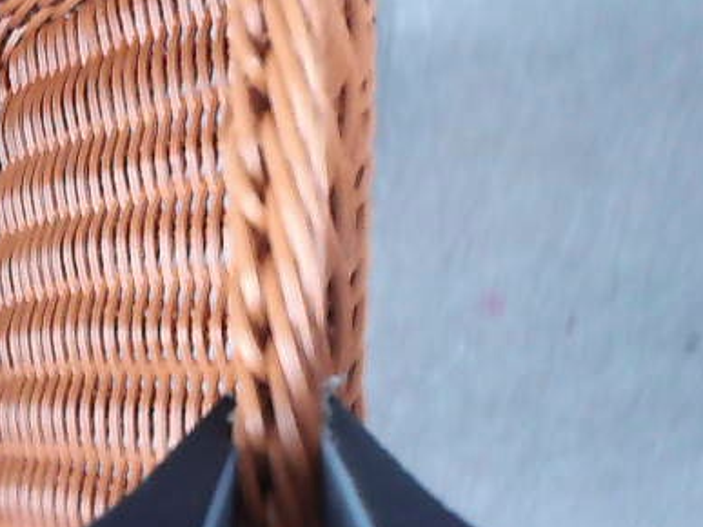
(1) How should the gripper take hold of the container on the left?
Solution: Pinch its braided rim gently
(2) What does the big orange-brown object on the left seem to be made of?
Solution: It seems to be made of woven wicker or a similar wicker-like material.
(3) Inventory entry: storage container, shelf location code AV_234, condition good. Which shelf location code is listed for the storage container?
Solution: The listed shelf location code is AV_234.
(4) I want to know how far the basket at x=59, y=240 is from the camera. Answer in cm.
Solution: about 22.3 cm
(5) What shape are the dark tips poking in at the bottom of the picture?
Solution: Tapered, angled wedges
